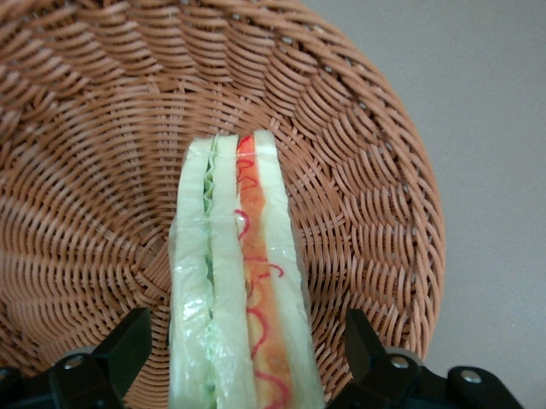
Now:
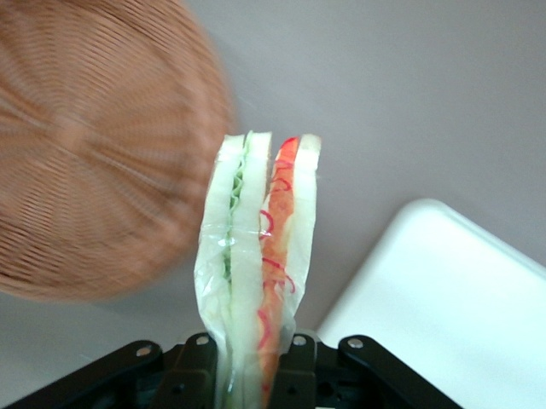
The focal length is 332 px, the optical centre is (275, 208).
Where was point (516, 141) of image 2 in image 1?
out of view
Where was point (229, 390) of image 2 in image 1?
moved
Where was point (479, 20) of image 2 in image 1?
out of view
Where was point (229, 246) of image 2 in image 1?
moved
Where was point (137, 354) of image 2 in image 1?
on the gripper
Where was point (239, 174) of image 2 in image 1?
moved
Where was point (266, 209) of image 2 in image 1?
moved
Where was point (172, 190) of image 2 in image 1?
hidden
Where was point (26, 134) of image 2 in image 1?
[99, 252]
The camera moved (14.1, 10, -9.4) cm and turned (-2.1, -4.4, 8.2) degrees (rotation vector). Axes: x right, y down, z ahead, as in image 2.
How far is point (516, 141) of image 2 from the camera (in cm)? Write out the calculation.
Match in image 1: out of view, so can't triangulate
Depth ≈ 32.6 cm
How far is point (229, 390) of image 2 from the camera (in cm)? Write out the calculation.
Match in image 1: it moved, so can't triangulate
Depth ≈ 11.5 cm
